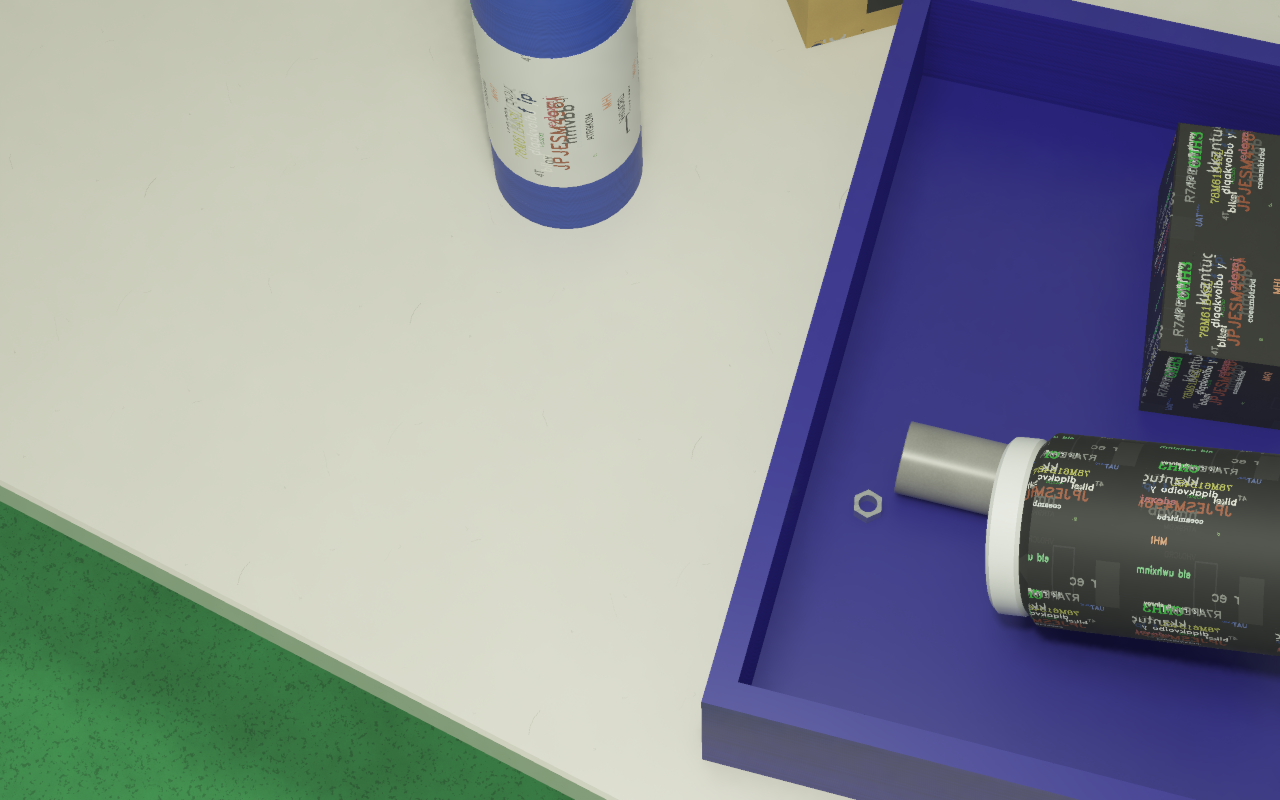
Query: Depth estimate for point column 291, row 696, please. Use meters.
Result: 1.97 m
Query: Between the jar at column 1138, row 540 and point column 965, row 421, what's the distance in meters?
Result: 0.17 m
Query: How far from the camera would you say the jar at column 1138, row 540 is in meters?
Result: 1.08 m
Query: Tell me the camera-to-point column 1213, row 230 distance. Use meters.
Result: 1.20 m
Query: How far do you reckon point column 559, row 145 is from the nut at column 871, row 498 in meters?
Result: 0.22 m
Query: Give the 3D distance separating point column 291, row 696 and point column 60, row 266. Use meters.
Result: 0.75 m
